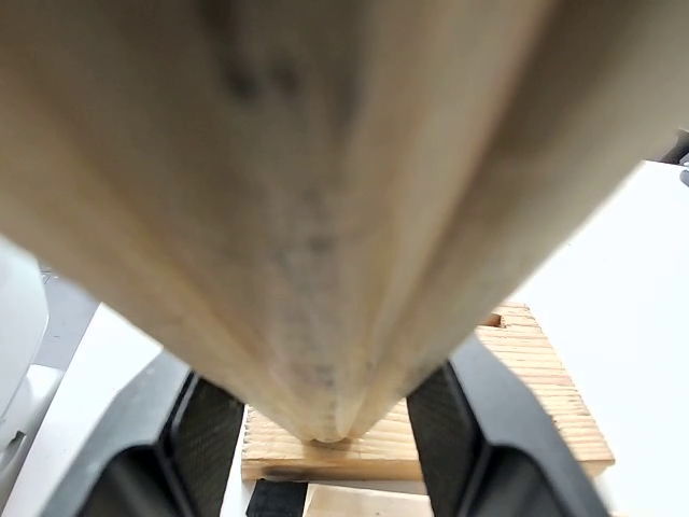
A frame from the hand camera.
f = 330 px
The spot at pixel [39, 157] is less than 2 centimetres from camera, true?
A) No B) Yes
A)
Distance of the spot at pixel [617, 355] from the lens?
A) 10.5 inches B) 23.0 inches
A)
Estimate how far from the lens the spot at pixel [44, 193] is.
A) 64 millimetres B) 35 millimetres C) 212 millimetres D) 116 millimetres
B)
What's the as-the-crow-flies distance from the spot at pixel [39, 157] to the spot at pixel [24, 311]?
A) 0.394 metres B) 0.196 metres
B)
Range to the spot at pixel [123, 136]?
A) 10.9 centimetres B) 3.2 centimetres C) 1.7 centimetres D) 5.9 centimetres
B)
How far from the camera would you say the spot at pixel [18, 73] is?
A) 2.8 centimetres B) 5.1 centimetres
A)
